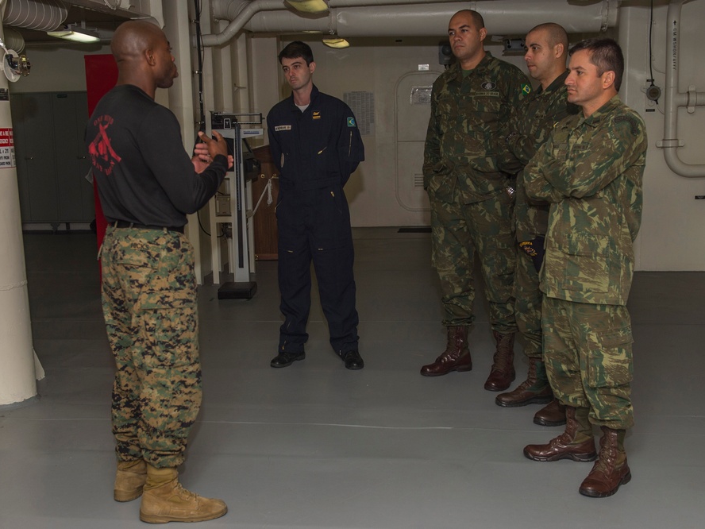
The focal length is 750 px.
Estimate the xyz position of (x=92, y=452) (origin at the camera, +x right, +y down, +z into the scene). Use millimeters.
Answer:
(-1113, 804, 3236)

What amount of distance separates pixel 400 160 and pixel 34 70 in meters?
4.85

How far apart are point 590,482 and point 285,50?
2.71m

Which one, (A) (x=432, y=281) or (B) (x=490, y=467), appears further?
(A) (x=432, y=281)

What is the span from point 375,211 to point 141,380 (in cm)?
725

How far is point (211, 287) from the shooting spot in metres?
6.56

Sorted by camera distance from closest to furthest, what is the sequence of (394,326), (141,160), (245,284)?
(141,160)
(394,326)
(245,284)

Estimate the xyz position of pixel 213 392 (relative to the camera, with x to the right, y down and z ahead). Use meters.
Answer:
(-0.72, 0.67, 3.94)

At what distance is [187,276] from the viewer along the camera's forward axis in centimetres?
262

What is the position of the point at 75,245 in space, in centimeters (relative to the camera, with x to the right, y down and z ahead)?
(-335, -23, 914)

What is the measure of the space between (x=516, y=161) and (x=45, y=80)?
7.90 m

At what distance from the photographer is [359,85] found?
9484mm

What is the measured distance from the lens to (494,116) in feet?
12.6

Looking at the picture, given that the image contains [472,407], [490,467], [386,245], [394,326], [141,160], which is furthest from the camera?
[386,245]

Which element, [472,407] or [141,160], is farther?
[472,407]

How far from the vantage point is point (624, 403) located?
107 inches

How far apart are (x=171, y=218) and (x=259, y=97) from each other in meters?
5.98

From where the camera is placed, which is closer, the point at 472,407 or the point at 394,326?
the point at 472,407

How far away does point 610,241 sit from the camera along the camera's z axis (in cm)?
269

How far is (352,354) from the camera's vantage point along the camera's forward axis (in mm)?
4336

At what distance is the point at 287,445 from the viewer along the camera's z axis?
3257 millimetres

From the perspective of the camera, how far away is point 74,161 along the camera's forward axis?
388 inches

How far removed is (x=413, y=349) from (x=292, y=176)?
1303 mm
